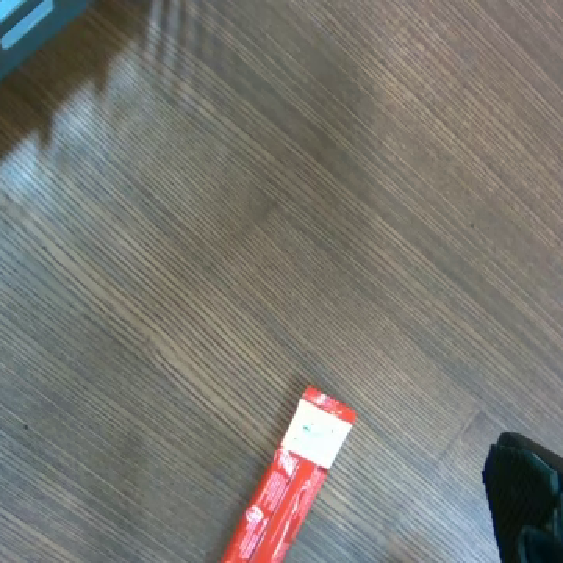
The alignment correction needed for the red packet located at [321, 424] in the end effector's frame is 0.044 meters right and 0.106 meters down.
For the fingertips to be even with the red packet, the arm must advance 0.130 meters.
